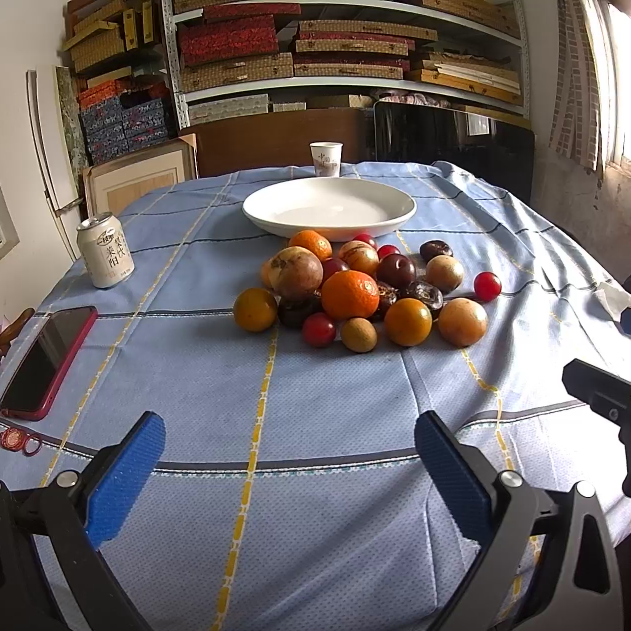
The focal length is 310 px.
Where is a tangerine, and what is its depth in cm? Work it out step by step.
Location: (350, 294)
Edges: (321, 296), (378, 292)
Apparent size = √((378 − 321)² + (296 − 292)²) = 57 px
Actual size ≈ 4.5 cm
Depth = focal length × actual size ÷ apparent size = 310 × 4.5 ÷ 57 = 24.5 cm
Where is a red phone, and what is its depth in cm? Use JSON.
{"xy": [28, 398], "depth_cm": 20.9}
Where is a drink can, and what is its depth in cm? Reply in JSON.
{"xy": [100, 235], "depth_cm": 31.3}
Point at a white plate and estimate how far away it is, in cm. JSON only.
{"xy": [342, 208], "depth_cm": 46.7}
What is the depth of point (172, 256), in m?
0.40
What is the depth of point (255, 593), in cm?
10.2
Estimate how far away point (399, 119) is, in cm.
109.9
